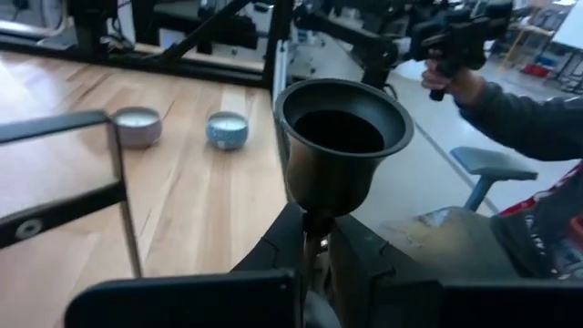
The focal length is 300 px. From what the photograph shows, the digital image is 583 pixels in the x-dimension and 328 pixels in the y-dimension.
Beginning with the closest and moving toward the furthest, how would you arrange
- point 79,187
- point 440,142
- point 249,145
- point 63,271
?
1. point 79,187
2. point 63,271
3. point 249,145
4. point 440,142

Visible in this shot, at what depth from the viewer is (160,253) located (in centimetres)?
26.7

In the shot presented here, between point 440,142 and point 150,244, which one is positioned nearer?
point 150,244

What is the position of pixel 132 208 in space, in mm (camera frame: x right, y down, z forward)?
(-167, 43, 303)

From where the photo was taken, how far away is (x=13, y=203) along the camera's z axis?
108mm

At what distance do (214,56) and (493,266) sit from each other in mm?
758

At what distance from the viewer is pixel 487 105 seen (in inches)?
21.28

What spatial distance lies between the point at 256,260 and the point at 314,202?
26 millimetres

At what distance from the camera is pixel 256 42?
33.28 inches

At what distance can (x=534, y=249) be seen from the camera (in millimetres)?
552

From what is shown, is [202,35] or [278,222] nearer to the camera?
[278,222]

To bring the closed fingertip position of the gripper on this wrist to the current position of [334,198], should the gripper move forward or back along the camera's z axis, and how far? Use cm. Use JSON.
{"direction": "back", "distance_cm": 2.8}

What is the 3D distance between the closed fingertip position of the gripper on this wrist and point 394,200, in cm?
183.7

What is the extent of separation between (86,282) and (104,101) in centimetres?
33.9

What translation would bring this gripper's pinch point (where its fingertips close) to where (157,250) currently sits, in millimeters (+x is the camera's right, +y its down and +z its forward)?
(-136, 57, 159)

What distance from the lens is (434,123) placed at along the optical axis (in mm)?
3093

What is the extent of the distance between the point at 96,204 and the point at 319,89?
10.9 centimetres

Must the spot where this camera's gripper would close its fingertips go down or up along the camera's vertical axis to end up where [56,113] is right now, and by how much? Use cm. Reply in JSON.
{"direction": "up", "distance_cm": 9.5}

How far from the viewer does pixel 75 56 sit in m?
0.567

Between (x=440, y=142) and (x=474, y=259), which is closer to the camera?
(x=474, y=259)

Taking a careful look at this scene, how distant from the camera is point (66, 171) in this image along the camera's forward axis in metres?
0.123

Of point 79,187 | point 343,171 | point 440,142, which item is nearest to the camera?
point 343,171

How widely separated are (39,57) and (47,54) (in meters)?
0.015

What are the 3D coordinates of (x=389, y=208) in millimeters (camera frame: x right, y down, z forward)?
(569, 247, 1758)

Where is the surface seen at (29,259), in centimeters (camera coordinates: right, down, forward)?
(-21.6, 7.5, 23.8)

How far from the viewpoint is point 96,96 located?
1.567 feet

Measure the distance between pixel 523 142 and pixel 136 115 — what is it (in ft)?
2.241
